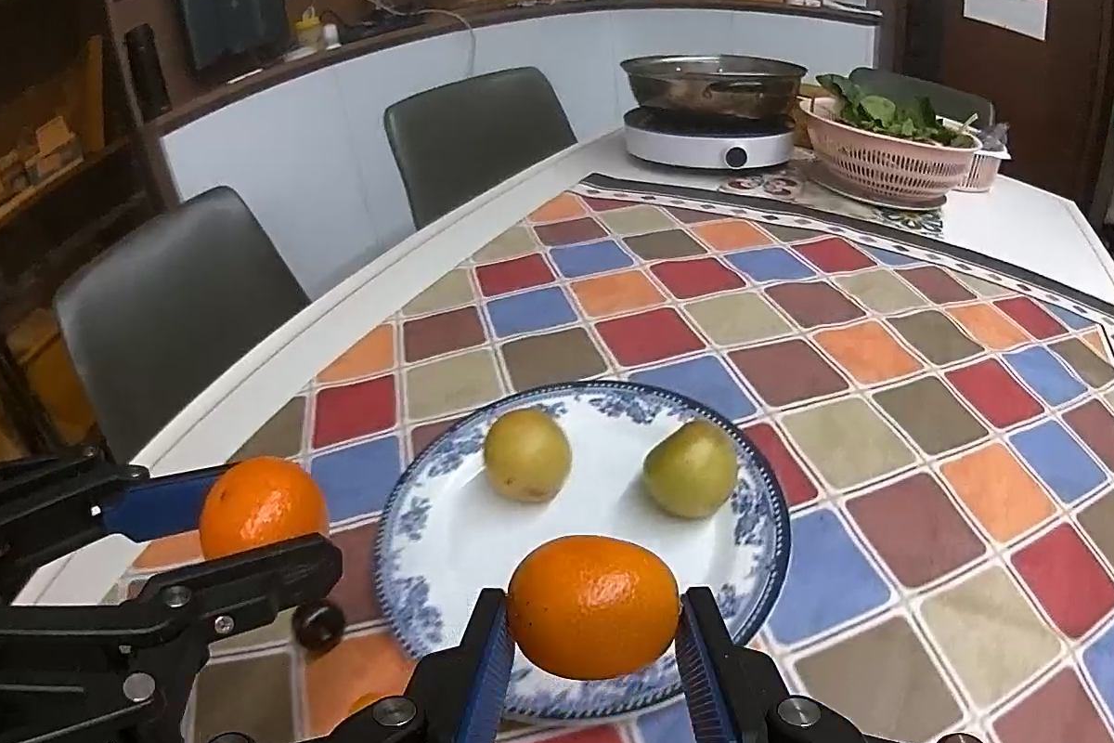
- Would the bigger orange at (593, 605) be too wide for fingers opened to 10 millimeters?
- yes
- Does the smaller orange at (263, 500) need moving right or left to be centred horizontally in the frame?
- right
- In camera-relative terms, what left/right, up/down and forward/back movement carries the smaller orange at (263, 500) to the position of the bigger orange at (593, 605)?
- right 86 millimeters, down 16 millimeters, back 28 millimeters
